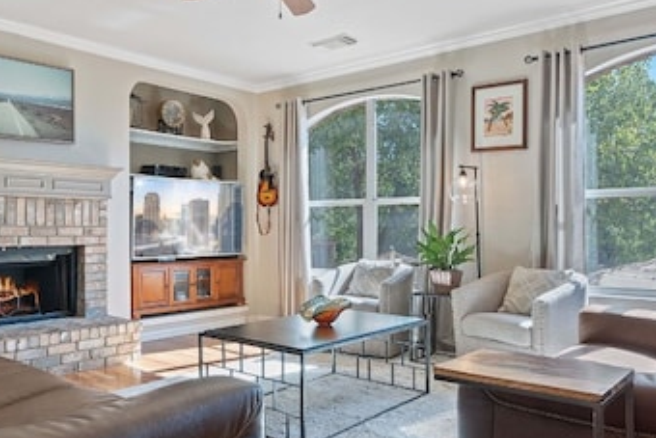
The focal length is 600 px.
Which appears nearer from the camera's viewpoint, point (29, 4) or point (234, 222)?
point (29, 4)

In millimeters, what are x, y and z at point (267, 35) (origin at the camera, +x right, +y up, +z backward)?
(-523, 1521, -5144)

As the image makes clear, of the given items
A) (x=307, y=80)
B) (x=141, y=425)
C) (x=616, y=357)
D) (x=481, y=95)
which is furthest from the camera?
(x=307, y=80)

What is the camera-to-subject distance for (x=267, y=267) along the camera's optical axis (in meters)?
6.64

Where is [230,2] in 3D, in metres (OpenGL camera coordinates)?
(-0.70, 1.52, -4.36)

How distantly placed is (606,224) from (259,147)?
3.60 m

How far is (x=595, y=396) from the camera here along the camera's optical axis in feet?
4.78

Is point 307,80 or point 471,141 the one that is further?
point 307,80

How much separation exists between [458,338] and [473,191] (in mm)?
1336

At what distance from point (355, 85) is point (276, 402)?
11.7 ft

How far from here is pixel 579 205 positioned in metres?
4.70

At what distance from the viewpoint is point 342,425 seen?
3.21 m

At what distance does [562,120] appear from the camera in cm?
476

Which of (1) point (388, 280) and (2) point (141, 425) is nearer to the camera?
(2) point (141, 425)

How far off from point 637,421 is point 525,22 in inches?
155

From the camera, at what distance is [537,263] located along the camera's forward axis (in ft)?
15.8

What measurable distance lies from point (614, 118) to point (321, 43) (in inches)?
95.8

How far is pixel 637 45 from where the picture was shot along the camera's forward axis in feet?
15.1

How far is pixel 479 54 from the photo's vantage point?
534cm

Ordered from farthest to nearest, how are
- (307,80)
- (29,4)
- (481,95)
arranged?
(307,80) > (481,95) > (29,4)

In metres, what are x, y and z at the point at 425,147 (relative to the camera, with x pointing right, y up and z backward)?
(0.84, 0.62, -5.47)

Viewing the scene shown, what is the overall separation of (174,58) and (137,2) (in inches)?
55.9

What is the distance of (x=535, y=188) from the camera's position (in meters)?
4.90
